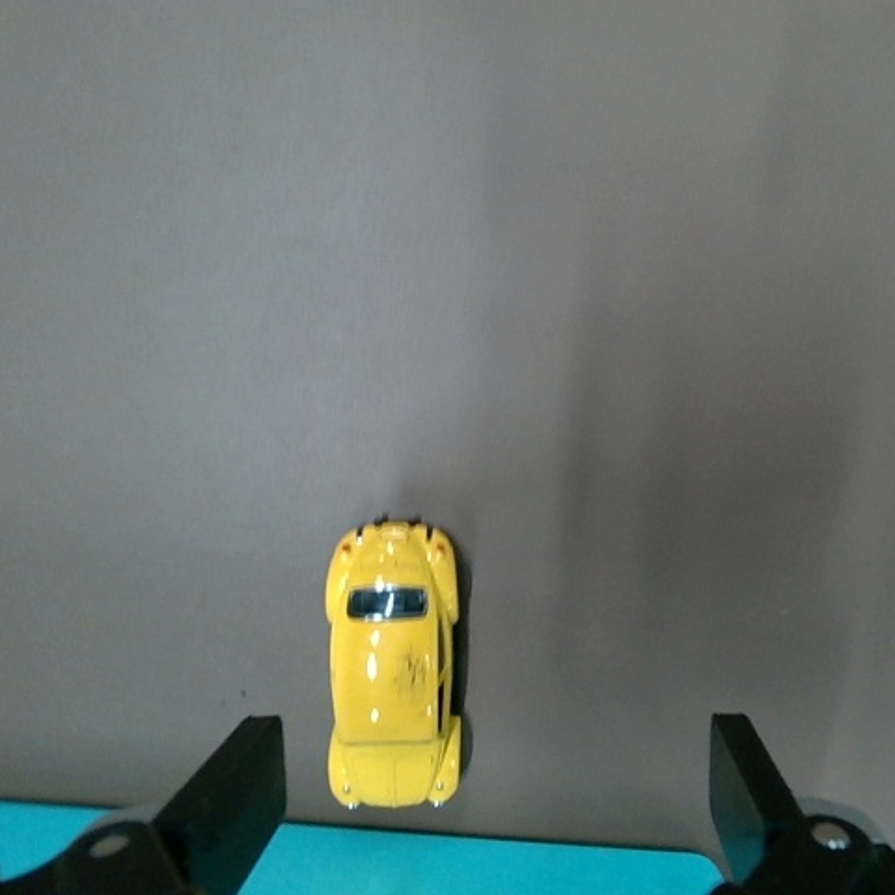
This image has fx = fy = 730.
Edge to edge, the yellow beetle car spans 4.3 centimeters.
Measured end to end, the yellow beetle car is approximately 10.0 centimeters.
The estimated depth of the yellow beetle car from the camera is 23.3 centimeters.
